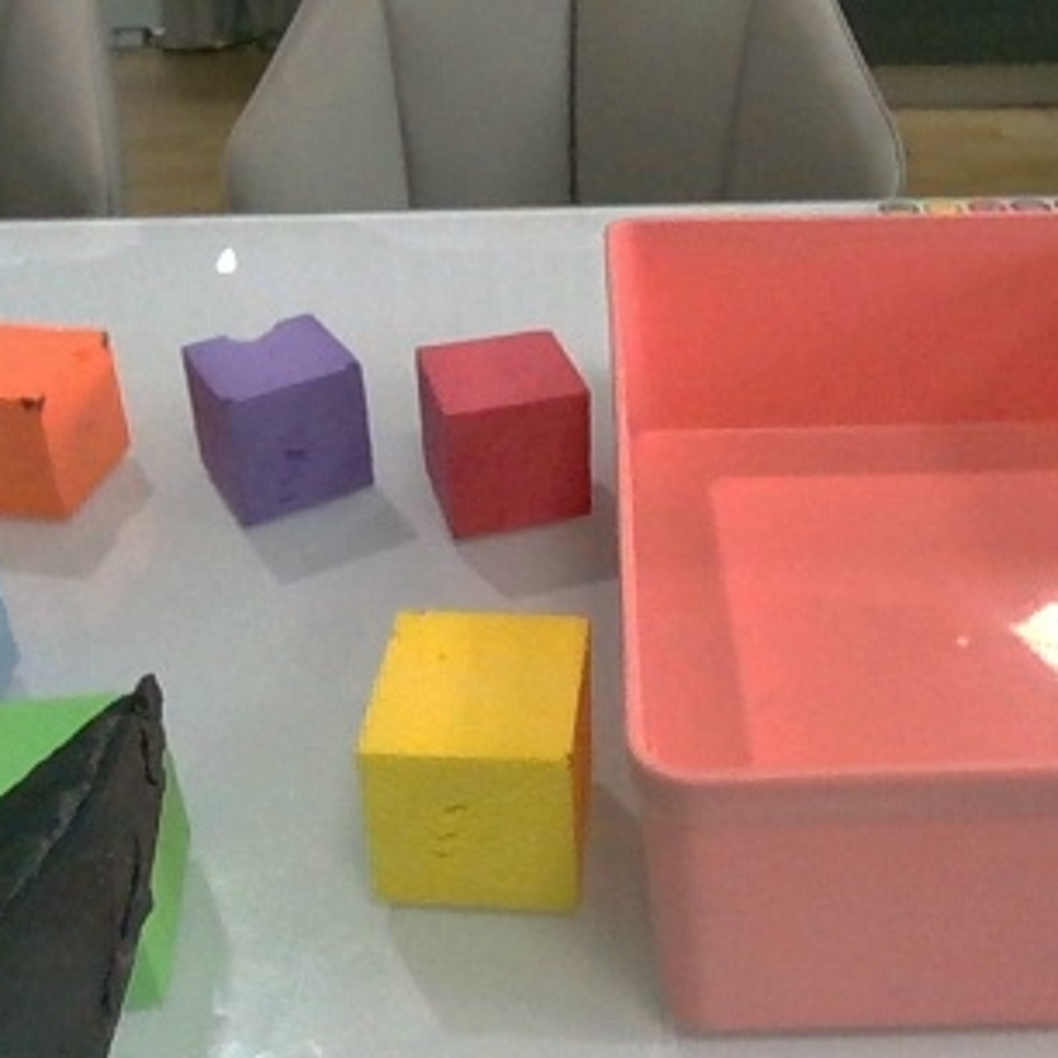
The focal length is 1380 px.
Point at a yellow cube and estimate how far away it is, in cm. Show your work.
Position in the image: (478, 752)
Edge pixels: (468, 908), (479, 614)
Span in pixels = √((479 - 468)² + (908 - 614)²) = 294 px
True span ≈ 8.6 cm
Distance from the camera = focal length · true span / span in pixels = 1380 · 8.6 / 294 = 40.4 cm
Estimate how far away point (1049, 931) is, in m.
0.342
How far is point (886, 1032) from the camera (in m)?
0.372
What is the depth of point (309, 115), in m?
0.972
